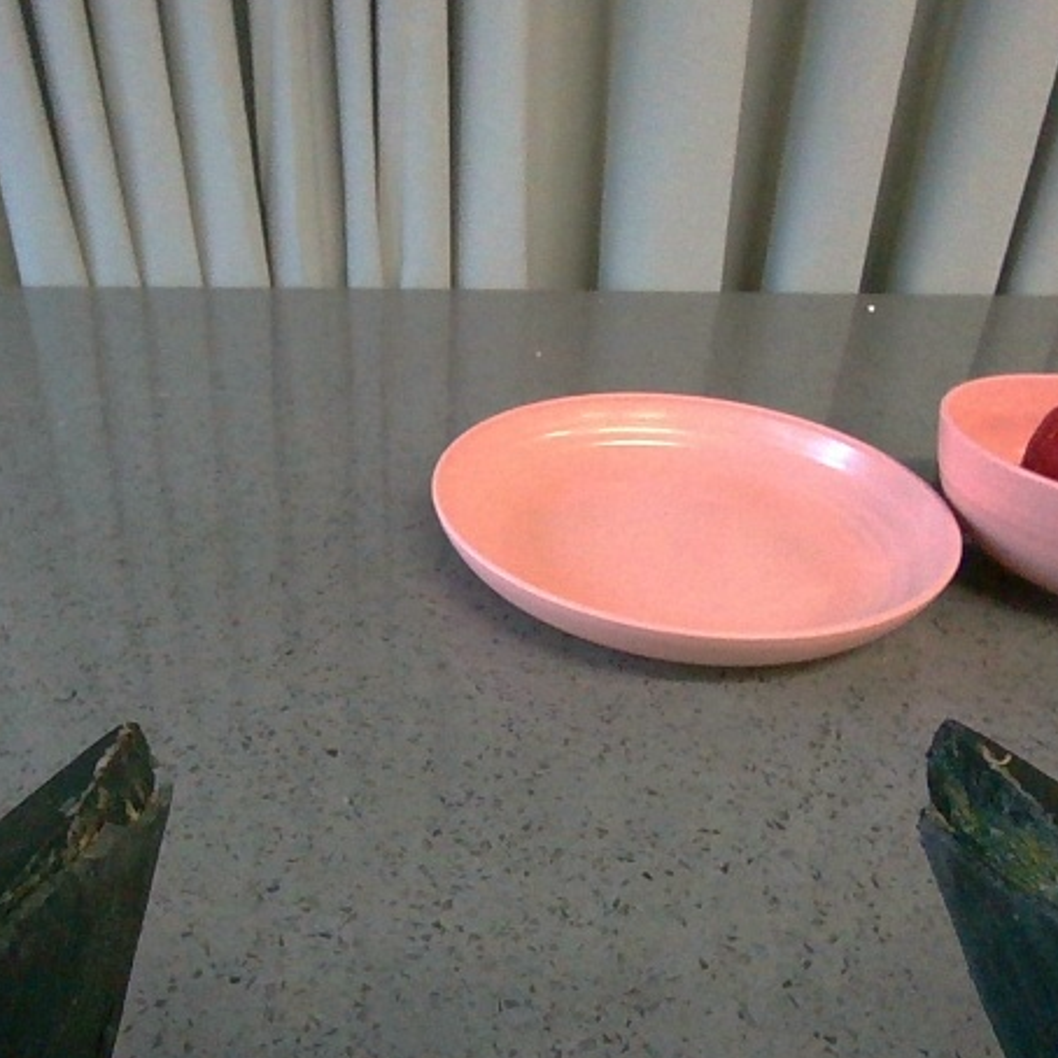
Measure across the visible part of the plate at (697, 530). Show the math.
Actual span ~ 18.3 cm
Edge pixels: (431, 493), (957, 568)
Apparent span = sqrt((957 - 431)**2 + (568 - 493)**2) = 531 px
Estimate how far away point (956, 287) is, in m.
0.71
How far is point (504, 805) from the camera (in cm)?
25.0
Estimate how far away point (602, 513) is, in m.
0.39
